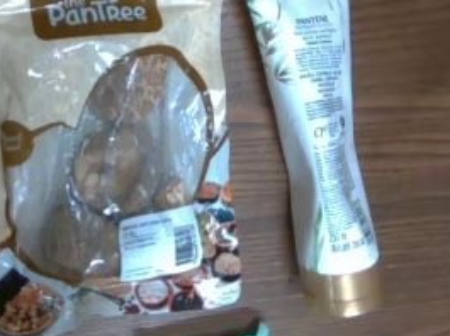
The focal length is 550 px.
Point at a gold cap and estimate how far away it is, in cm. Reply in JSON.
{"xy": [340, 294], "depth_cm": 31.0}
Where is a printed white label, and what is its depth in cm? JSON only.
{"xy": [160, 235], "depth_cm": 31.5}
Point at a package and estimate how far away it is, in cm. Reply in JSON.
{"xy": [84, 9], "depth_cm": 29.6}
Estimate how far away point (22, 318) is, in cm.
29.5
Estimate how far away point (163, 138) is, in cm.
31.6
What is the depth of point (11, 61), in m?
0.283
